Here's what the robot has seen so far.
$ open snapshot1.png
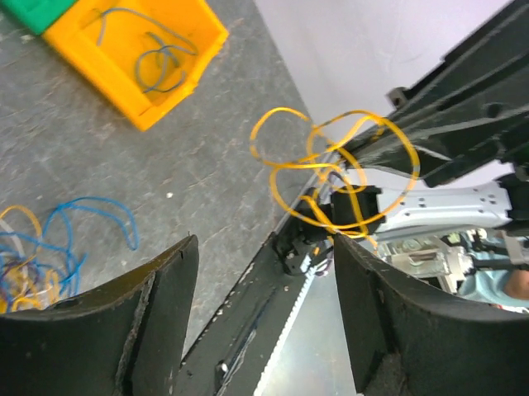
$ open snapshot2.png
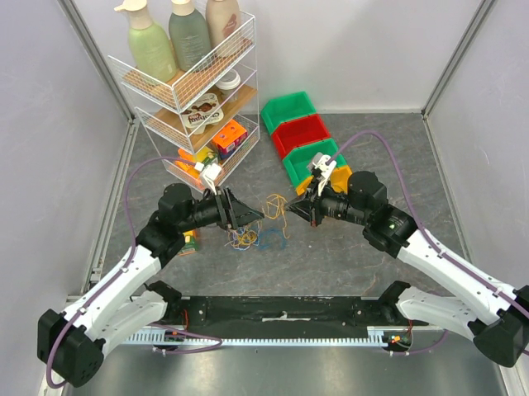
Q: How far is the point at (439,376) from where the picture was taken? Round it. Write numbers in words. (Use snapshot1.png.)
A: Six centimetres
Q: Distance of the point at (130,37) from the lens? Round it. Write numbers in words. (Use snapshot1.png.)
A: Thirty-nine centimetres
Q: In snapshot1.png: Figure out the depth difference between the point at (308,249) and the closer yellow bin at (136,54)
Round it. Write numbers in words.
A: Nineteen centimetres
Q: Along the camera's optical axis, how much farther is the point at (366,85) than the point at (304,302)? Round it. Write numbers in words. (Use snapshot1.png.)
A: Sixteen centimetres
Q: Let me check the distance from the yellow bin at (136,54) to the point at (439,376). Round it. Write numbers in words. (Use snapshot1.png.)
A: Forty-four centimetres
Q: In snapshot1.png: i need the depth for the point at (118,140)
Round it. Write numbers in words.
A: Thirty-five centimetres
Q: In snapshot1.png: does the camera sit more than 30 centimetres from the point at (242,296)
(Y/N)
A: Y
